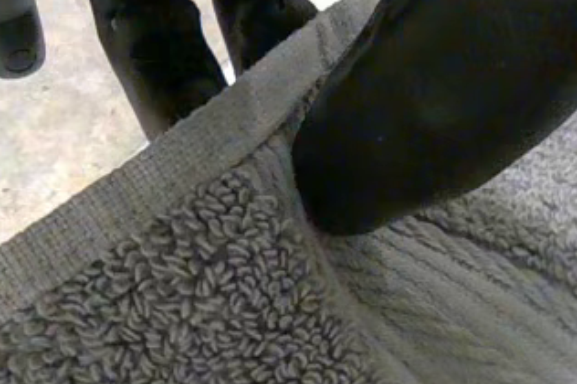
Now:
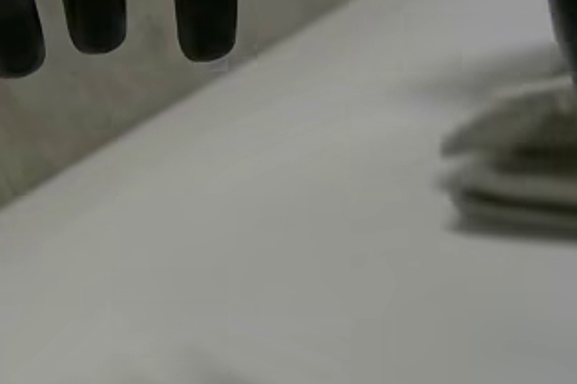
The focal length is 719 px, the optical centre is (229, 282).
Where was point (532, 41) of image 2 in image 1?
out of view
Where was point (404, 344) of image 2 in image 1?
out of view
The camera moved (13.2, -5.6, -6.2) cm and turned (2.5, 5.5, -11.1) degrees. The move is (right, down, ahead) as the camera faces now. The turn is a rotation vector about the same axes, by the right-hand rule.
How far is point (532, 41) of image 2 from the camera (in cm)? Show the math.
In image 1: out of view, so can't triangulate
Estimated depth ≈ 47.3 cm
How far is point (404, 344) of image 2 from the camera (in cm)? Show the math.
In image 1: out of view, so can't triangulate
Estimated depth ≈ 25.4 cm
